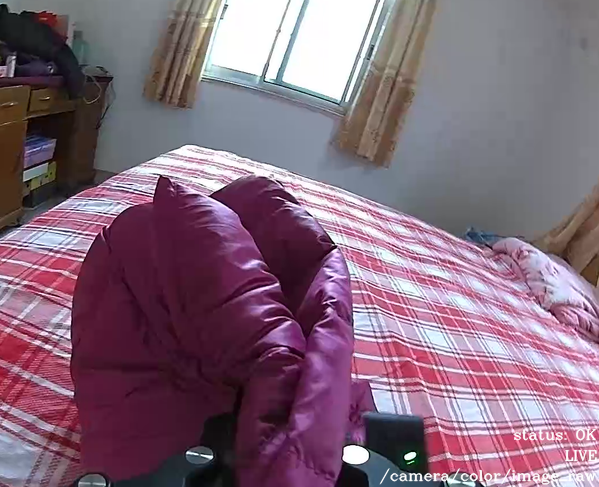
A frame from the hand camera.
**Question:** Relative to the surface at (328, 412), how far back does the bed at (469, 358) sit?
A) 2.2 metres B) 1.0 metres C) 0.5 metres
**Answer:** C

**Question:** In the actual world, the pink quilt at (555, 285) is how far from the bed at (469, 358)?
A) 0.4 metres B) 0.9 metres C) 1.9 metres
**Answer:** B

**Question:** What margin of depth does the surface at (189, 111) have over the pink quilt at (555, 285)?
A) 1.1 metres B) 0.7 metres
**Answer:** A

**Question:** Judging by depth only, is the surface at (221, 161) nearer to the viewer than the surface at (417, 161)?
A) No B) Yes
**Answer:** B

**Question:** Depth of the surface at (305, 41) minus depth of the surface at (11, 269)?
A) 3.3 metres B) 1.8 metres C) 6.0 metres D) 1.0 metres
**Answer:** B

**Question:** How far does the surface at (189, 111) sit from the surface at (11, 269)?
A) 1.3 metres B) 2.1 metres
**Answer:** B

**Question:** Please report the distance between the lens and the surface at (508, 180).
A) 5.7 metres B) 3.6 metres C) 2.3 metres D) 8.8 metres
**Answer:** C

